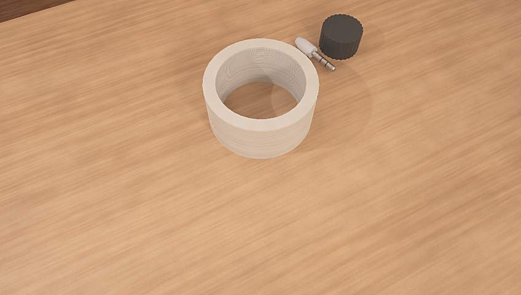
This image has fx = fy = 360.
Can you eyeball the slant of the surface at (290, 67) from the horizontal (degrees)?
90

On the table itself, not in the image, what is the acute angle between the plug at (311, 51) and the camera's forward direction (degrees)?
41

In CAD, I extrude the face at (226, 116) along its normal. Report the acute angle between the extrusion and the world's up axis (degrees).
1

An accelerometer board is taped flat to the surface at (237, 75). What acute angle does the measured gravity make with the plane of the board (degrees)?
0

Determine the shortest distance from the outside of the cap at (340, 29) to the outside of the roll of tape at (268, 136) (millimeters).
51

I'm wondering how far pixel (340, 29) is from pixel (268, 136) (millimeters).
153

